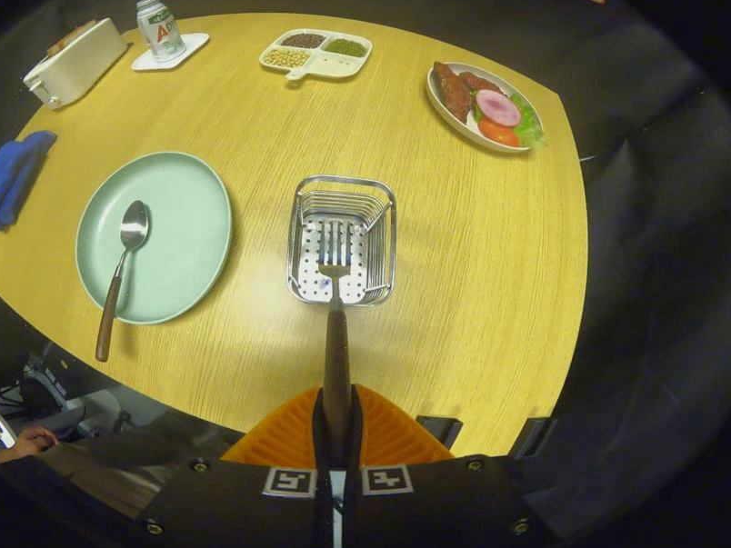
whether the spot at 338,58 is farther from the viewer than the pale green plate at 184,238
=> Yes.
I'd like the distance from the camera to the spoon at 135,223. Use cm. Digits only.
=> 24.8
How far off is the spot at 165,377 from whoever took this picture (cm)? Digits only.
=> 24.7
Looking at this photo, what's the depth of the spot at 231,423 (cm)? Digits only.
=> 25.1
